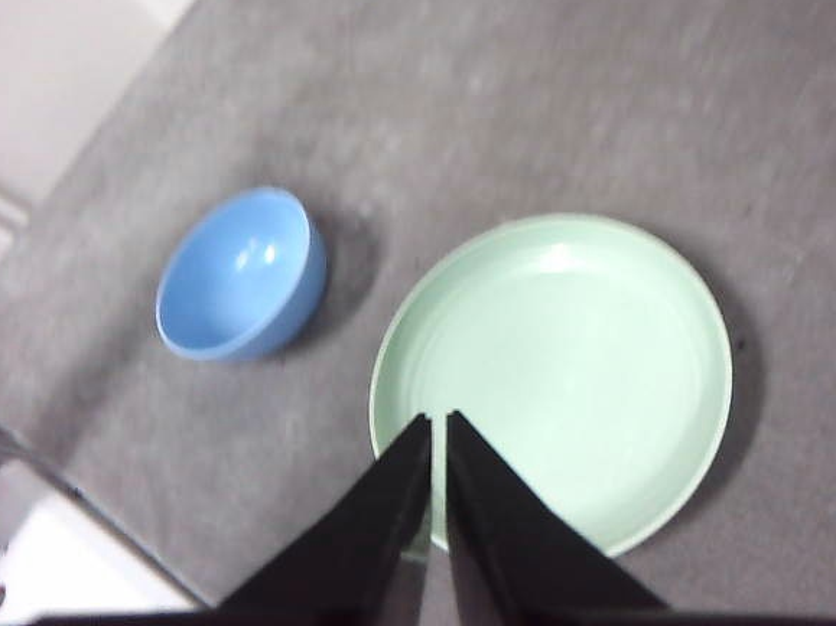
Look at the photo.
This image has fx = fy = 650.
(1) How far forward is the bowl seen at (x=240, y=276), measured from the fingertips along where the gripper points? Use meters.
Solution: 0.383 m
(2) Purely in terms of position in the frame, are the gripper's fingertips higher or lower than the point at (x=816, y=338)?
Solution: Lower
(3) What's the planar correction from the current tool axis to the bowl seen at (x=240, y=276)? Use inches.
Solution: Left: 6.2 in, down: 4.5 in
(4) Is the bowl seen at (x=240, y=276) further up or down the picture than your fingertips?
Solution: Up
